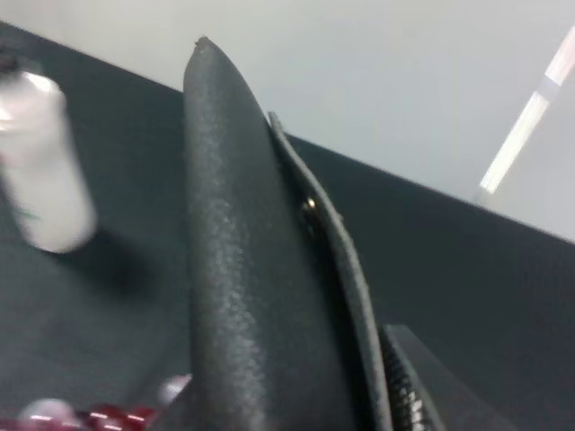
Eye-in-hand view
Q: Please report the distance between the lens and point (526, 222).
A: 43.9 cm
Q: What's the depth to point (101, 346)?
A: 32.4 cm
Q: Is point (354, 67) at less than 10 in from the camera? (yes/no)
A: no
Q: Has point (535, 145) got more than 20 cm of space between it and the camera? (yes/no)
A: yes
